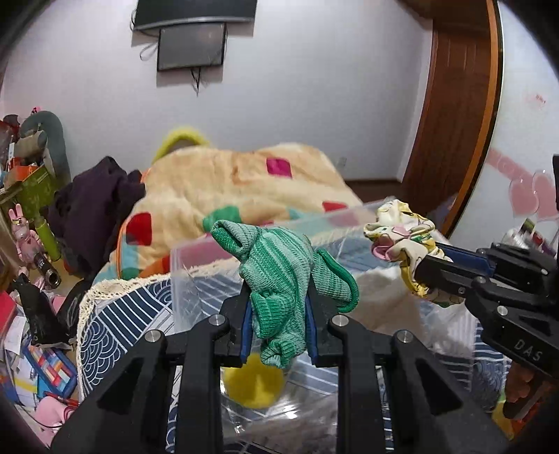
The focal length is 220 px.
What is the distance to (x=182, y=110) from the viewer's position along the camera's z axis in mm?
1097

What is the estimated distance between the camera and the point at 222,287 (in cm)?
22.6

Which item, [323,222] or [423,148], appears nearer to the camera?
[323,222]

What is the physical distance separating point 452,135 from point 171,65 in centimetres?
225.9

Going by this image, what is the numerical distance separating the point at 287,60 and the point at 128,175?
120.1cm

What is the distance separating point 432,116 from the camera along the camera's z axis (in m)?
1.518

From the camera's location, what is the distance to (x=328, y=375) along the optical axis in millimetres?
156

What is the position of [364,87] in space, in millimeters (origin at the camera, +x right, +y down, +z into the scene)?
(688, -1137, 1389)

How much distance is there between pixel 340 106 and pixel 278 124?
53.5 centimetres

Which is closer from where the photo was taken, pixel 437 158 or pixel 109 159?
pixel 109 159

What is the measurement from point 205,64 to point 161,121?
444mm

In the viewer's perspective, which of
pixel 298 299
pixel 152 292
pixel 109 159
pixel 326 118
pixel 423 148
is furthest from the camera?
pixel 423 148

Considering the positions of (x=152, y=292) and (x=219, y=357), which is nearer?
(x=219, y=357)

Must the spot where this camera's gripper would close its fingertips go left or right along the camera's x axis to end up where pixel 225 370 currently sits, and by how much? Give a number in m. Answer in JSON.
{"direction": "left", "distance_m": 0.041}

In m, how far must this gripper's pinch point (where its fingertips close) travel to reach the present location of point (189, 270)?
0.106

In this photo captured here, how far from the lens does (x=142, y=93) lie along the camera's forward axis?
0.915m

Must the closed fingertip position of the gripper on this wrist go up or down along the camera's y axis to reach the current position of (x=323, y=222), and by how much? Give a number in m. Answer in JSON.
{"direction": "up", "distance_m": 0.038}

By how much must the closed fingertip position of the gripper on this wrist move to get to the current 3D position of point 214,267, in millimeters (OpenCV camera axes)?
(-69, 9, 86)

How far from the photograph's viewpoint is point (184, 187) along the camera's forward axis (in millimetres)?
567

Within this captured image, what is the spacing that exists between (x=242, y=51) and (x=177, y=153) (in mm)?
911

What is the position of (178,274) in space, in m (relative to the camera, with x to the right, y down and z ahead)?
(-0.083, 0.039, 0.158)

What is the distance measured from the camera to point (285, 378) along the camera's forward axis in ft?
0.515

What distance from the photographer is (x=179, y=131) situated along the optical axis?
1.162 metres

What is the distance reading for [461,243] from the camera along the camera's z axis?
3.241 ft

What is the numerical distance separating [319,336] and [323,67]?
1.662m

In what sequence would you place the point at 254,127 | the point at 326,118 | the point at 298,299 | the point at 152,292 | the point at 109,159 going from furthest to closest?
the point at 326,118, the point at 254,127, the point at 109,159, the point at 152,292, the point at 298,299

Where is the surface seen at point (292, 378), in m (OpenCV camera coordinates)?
(0.011, 0.136, 0.156)
